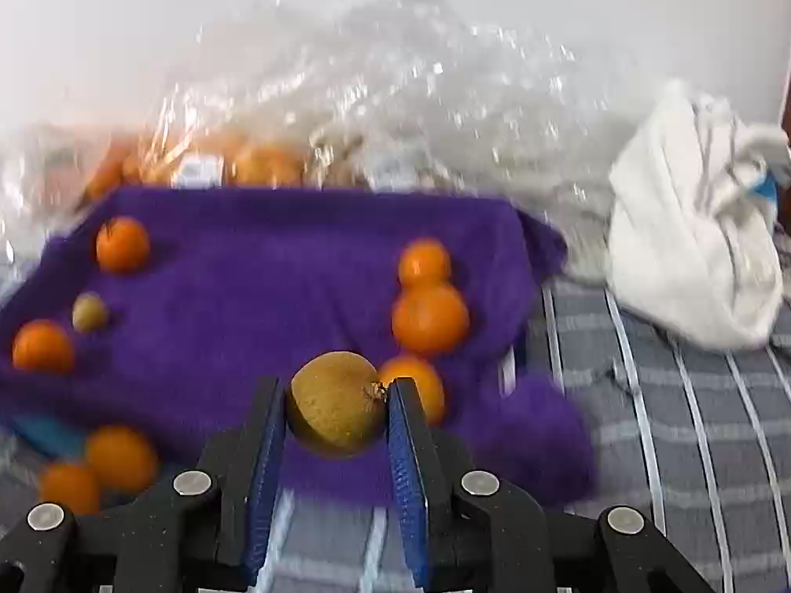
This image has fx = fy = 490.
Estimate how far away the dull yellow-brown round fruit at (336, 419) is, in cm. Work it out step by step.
Actual size ≈ 2.7 cm
Edges: (336, 351), (336, 457)
Apparent size = 457 - 351 = 106 px
Depth = focal length * actual size / apparent size = 490 * 2.7 / 106 = 12.5 cm
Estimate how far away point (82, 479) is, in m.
0.193
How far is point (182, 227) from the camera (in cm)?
37.8
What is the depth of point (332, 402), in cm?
11.5
